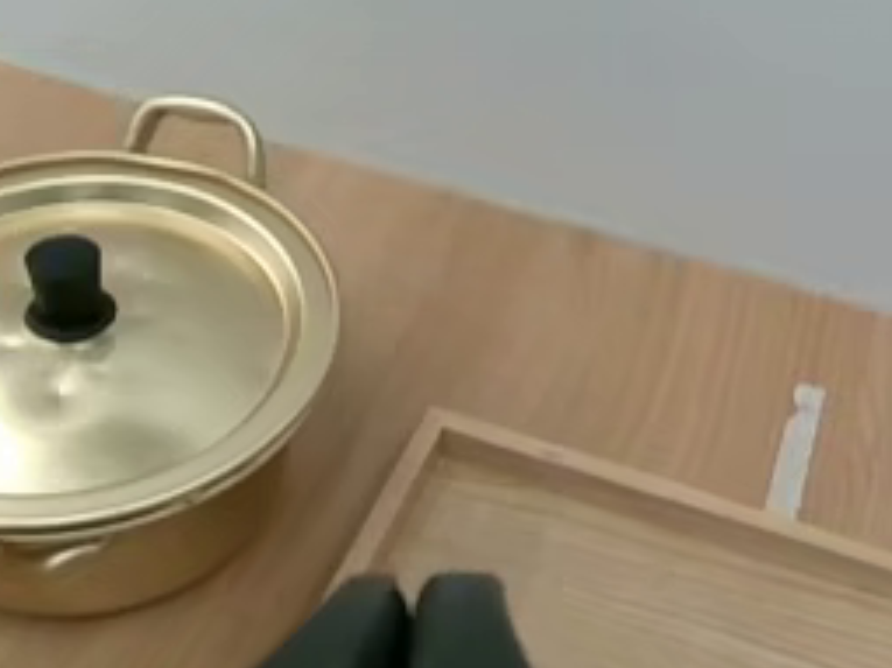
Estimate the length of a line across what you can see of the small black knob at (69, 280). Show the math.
Real size ≈ 3.3 cm
Edge pixels: (69, 236), (69, 340)
Size in pixels = 340 - 236 = 104 px
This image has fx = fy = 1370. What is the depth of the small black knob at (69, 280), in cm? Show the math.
Distance = focal length · real size / size in pixels = 1370 · 3.3 / 104 = 43.5 cm
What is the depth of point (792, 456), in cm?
52.0
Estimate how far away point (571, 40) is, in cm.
55.1
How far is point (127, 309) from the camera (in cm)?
43.3
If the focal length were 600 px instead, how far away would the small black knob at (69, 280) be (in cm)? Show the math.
Distance = focal length · real size / size in pixels = 600 · 3.3 / 104 = 19.0 cm
